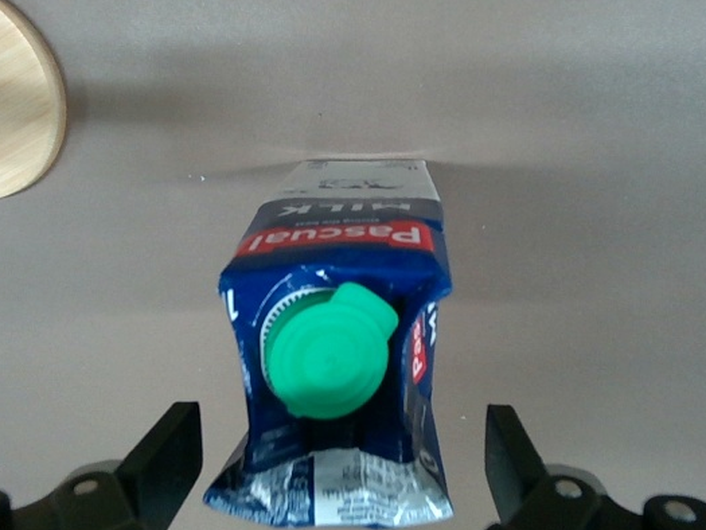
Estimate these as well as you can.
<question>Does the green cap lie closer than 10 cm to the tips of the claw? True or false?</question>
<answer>True</answer>
